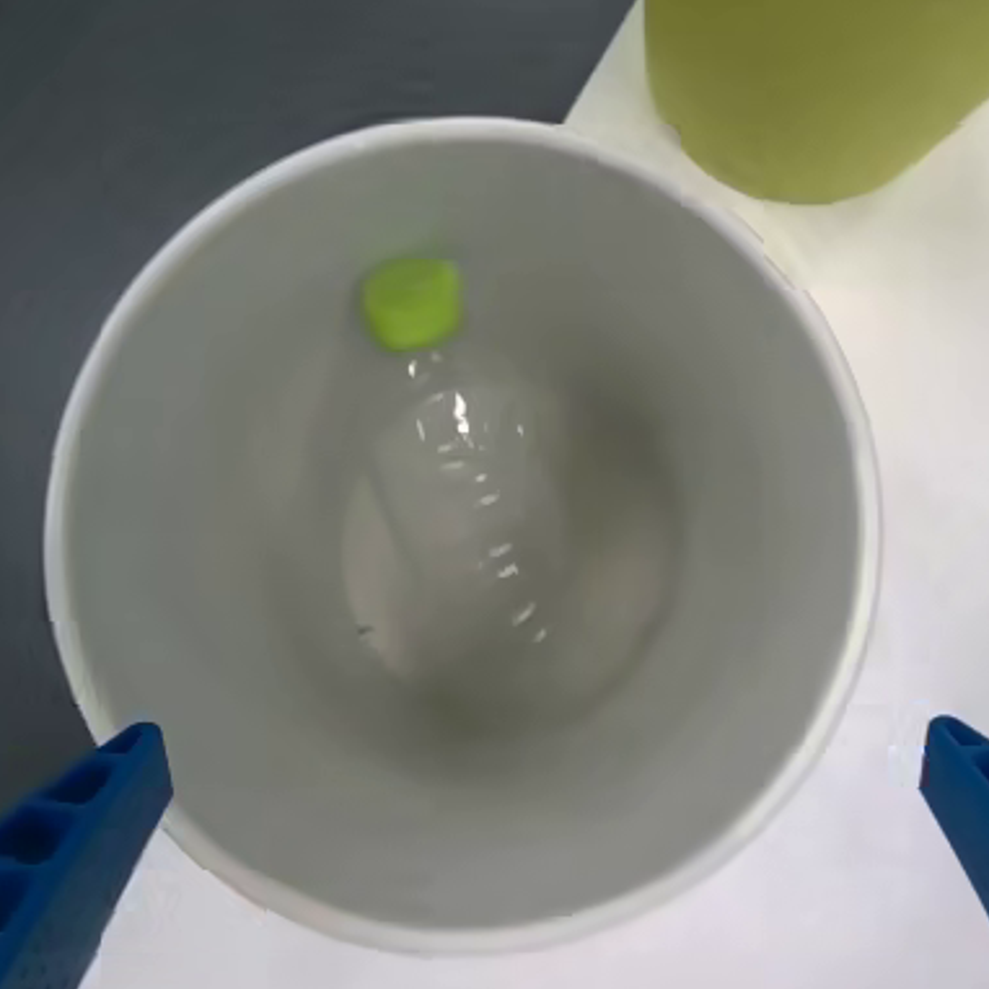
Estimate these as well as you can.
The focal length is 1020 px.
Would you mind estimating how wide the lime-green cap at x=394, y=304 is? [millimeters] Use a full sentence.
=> Measured across, the lime-green cap at x=394, y=304 comes to 31 millimeters.
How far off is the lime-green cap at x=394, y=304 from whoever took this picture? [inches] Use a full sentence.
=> In camera coordinates, the lime-green cap at x=394, y=304 has a depth of 12.6 inches.
